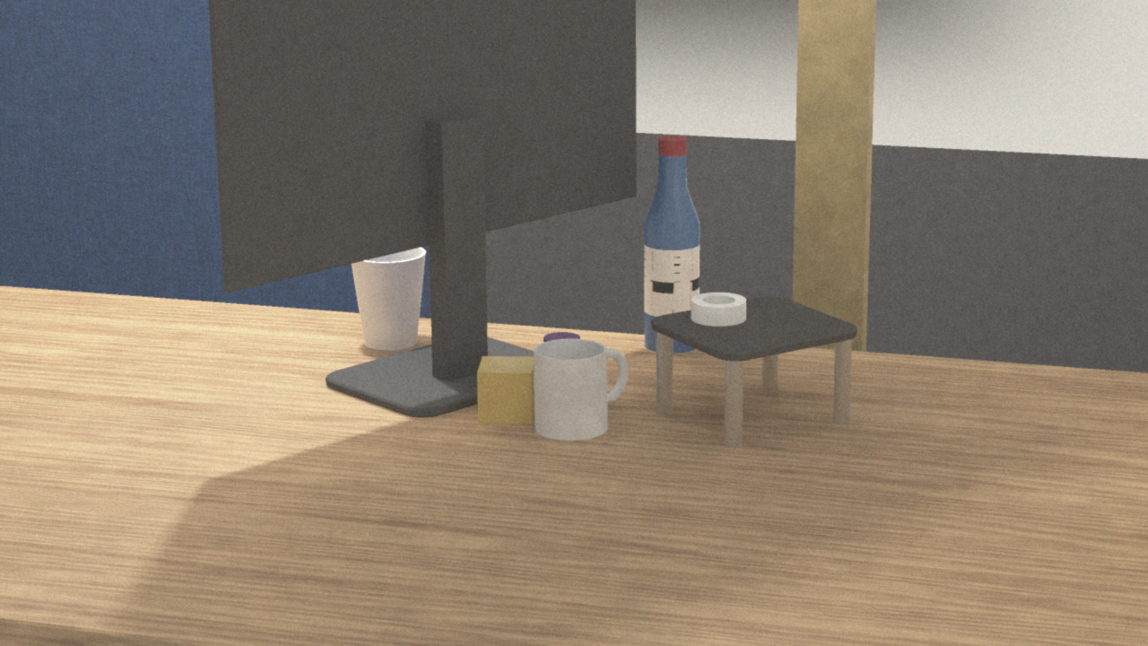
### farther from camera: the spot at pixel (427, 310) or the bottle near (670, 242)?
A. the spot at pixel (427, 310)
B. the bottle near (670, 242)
A

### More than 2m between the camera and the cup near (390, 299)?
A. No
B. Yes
B

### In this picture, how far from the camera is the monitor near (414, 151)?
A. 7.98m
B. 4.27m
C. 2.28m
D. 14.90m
C

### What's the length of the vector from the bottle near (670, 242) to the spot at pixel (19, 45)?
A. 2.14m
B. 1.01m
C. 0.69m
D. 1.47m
A

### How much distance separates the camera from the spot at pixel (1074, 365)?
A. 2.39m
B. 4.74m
B

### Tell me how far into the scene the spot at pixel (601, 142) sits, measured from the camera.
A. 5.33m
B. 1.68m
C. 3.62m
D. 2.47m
D

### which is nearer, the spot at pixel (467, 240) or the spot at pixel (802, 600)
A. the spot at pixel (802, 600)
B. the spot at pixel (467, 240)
A

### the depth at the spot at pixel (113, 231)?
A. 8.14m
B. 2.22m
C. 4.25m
C

